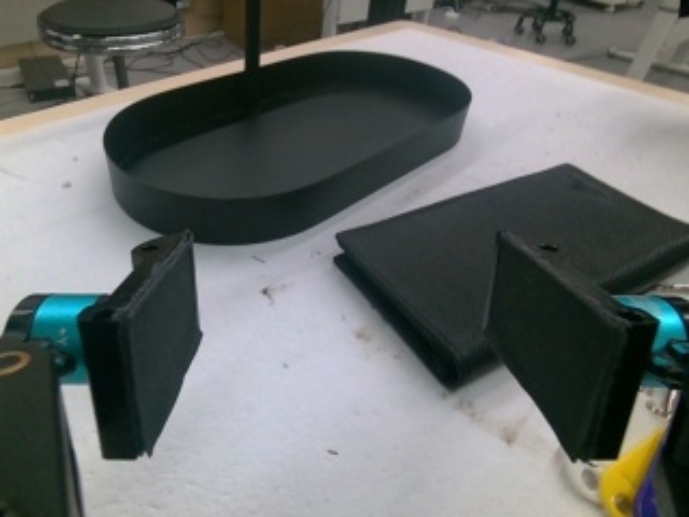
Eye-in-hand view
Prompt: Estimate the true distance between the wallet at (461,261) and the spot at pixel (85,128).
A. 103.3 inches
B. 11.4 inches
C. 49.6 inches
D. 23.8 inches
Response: B. 11.4 inches

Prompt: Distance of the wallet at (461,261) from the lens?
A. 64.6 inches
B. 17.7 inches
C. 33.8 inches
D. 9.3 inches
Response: D. 9.3 inches

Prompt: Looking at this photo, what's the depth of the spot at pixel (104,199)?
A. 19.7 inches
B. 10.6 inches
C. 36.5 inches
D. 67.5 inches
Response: B. 10.6 inches

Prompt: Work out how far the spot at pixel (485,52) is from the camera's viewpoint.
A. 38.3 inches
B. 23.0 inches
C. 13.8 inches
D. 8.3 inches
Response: B. 23.0 inches

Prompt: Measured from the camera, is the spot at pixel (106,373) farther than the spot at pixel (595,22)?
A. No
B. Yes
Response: A. No

